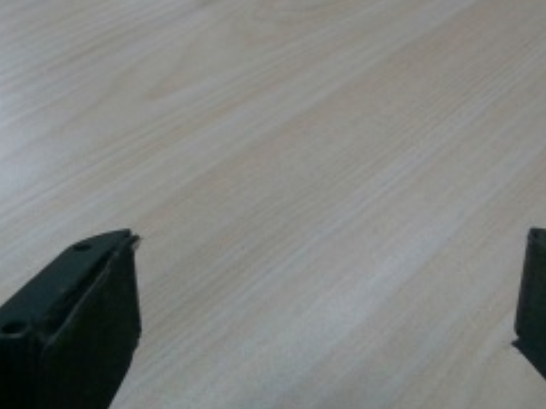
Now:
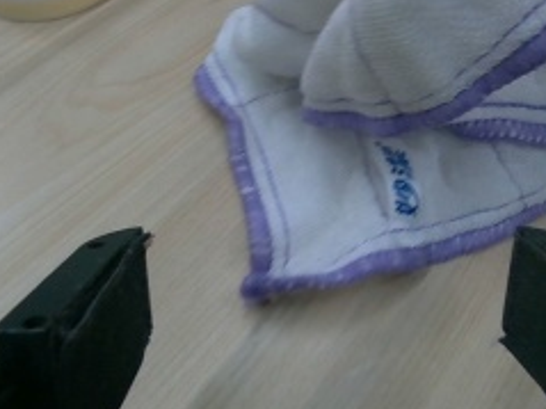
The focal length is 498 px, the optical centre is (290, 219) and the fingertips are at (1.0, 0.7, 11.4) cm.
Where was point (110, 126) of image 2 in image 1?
[287, 35]
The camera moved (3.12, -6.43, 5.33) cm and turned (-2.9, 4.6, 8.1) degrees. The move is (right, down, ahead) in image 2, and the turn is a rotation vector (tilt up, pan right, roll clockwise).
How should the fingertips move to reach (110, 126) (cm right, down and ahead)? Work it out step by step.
Match in image 1: (287, 35)
Lens distortion: small
Corrected for the turn = (287, 35) rotated by (2.9, -4.6, -8.1) degrees = (218, 10)
Disparity in y = 10 − 126 = -116 px
Pixels from centre = 10 − 219 = -209 px
Depth = (focal length × move down − pixels from centre × move ahead) ÷ disparity = (498 × (-6.43) − (-209) × 5.33) ÷ (-116) = (-3202.14 − (-1113.97)) ÷ (-116) = -2088.17 ÷ (-116) = 18.0 cm
Right of the camera = (x − centre x) × depth ÷ focal length = (110 − 290) × 18.0 ÷ 498 = -6.5 cm
Down from the camera = (y − centre y) × depth ÷ focal length = (126 − 219) × 18.0 ÷ 498 = -3.4 cm
From the fingertips = (right, down, depth) − fingertips = (-6.5, -3.4, 18.0) − (1.0, 0.7, 11.4) = (-7.5, -4.1, 6.6) cm
If I closed now, would that point be between the fingertips? no
